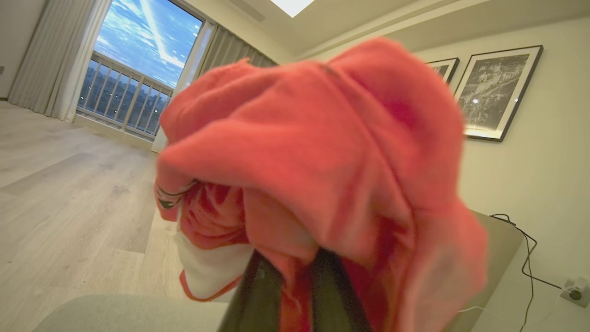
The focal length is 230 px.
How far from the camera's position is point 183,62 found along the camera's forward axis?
330.0 centimetres

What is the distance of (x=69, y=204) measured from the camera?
1206 millimetres

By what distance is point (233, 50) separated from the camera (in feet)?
11.027

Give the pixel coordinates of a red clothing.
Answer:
[323,151]

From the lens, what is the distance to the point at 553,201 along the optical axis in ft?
3.356

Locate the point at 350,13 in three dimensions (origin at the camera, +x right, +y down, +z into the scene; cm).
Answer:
(62.7, -170.7, 254.3)

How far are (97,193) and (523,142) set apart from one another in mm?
2566

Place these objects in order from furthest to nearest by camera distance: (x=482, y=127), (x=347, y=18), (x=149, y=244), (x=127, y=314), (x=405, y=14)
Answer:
(x=347, y=18) → (x=405, y=14) → (x=482, y=127) → (x=149, y=244) → (x=127, y=314)

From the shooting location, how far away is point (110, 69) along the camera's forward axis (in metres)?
2.962

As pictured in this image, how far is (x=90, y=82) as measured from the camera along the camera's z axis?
2898 millimetres

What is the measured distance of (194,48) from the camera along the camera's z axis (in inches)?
126.70

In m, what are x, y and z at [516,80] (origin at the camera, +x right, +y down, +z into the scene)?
(1.421, -0.549, 1.418)

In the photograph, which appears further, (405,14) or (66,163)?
(405,14)

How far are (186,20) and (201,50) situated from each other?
450mm

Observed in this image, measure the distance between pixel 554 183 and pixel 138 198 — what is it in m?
2.446

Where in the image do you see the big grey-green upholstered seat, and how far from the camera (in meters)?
(91,313), 0.365 meters

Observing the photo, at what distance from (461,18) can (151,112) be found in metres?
3.749

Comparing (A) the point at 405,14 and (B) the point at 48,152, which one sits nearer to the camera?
(B) the point at 48,152

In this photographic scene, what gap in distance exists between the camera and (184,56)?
10.777 feet
